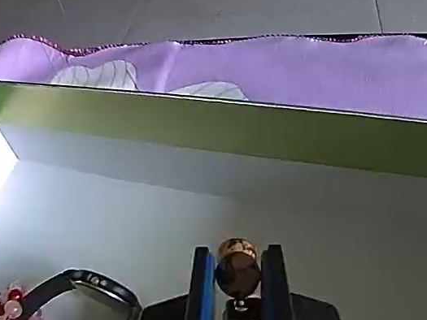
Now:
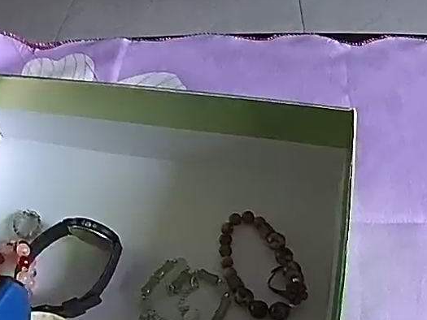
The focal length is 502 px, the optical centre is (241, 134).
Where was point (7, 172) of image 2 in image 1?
[20, 204]
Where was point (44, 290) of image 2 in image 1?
out of view
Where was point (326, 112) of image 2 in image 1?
out of view
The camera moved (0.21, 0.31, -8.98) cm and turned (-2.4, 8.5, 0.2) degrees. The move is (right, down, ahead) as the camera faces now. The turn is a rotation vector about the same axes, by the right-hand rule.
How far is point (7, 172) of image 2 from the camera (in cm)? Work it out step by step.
Match in image 1: (20, 204)
Lens distortion: too large to triangulate
Depth by eye ≈ 35.5 cm
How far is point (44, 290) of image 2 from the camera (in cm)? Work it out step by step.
Match in image 1: out of view, so can't triangulate
Depth by eye ≈ 29.1 cm
